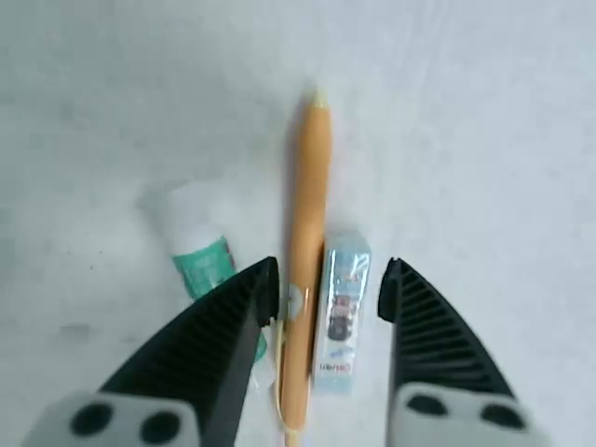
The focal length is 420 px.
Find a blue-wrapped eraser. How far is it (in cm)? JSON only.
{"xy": [340, 312], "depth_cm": 15.2}
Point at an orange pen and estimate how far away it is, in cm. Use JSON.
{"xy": [306, 214], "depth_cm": 14.9}
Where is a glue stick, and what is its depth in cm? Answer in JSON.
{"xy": [200, 252], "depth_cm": 15.5}
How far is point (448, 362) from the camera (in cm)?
8.9
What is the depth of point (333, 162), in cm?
15.3
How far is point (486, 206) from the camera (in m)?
0.160
